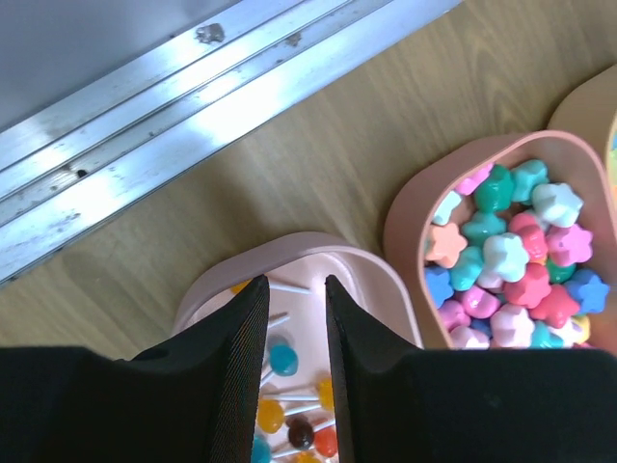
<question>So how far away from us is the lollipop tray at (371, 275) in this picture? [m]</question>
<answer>0.177 meters</answer>
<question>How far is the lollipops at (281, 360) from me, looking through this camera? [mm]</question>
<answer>182 millimeters</answer>
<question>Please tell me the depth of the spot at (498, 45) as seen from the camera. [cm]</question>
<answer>19.1 centimeters</answer>
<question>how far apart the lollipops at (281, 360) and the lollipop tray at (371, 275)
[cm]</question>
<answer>5.9 centimeters</answer>
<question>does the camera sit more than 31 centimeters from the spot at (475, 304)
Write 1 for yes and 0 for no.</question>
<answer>0</answer>
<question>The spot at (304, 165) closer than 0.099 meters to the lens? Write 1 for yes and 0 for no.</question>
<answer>0</answer>
